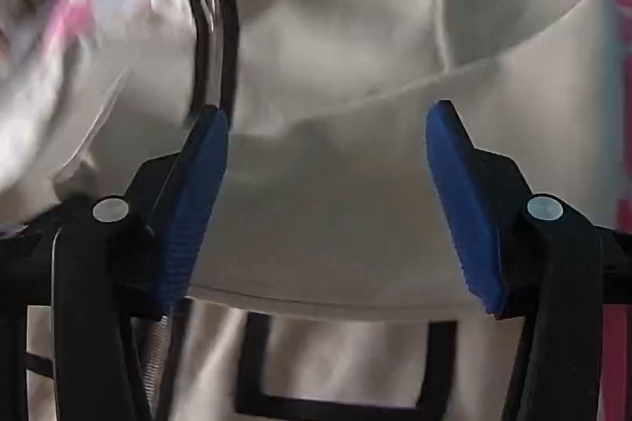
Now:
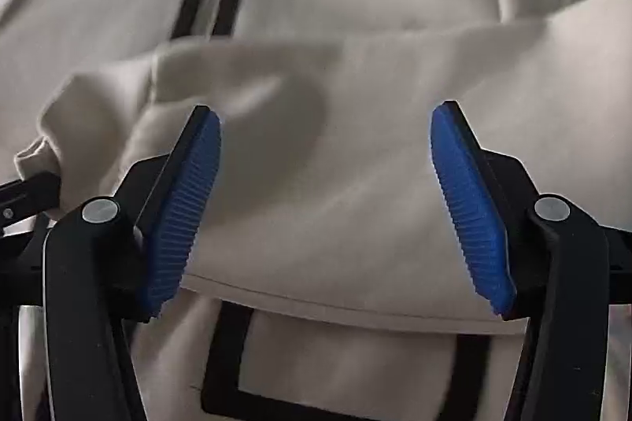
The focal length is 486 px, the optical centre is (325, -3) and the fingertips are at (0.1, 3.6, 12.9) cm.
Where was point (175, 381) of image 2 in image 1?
[214, 392]
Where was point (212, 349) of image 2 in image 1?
[240, 362]
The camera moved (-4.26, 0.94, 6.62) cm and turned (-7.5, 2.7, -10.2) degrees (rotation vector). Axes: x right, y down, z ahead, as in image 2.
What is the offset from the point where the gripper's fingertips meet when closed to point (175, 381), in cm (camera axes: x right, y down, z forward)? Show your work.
Same point in image 1: (214, 392)
Lens distortion: too large to triangulate
Depth by eye ≈ 16.1 cm
Right of the camera ≈ -6.8 cm
Down from the camera ≈ 17.5 cm
From the fingertips = (right, down, depth) - fingertips = (-6.8, 17.5, 16.1) - (0.1, 3.6, 12.9) = (-6.9, 13.9, 3.2) cm
Is that point where the fingertips would close? no
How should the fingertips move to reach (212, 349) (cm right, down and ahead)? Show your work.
Same point in image 1: (240, 362)
Lens distortion: too large to triangulate
Depth by eye ≈ 17.5 cm
Right of the camera ≈ -5.2 cm
Down from the camera ≈ 16.2 cm
From the fingertips = (right, down, depth) - fingertips = (-5.2, 16.2, 17.5) - (0.1, 3.6, 12.9) = (-5.3, 12.6, 4.6) cm
Is that point where the fingertips would close? no
